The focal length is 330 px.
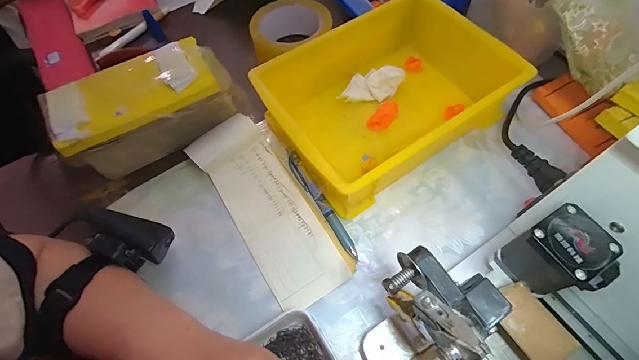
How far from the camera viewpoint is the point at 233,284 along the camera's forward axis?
12.22 inches

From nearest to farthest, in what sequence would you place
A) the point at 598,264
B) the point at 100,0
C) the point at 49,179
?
the point at 598,264
the point at 100,0
the point at 49,179

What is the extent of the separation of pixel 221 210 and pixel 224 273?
0.220ft

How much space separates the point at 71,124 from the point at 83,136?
15 millimetres

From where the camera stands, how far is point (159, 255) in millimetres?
299

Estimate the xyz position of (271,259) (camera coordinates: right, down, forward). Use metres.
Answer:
(-0.047, 0.077, 0.318)

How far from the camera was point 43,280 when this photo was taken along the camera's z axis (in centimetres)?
25.2

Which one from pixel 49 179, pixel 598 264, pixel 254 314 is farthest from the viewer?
pixel 49 179

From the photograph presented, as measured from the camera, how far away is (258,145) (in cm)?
36.9

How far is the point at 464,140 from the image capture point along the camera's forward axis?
14.75 inches

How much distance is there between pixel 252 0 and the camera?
0.489 meters

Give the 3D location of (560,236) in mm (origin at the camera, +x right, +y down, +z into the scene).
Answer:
(154, 36, 209)

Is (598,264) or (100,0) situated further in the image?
(100,0)

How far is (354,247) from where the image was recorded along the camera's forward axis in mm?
322

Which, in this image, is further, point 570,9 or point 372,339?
point 570,9

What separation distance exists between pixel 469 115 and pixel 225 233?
0.264 meters

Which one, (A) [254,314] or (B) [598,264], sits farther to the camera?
(A) [254,314]

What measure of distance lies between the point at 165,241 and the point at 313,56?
24.4 cm

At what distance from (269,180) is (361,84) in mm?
160

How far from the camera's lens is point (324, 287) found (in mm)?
302

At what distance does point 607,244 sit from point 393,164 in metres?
0.151

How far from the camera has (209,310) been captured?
300 mm

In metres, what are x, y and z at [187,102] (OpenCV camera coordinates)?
(-0.130, -0.077, 0.324)
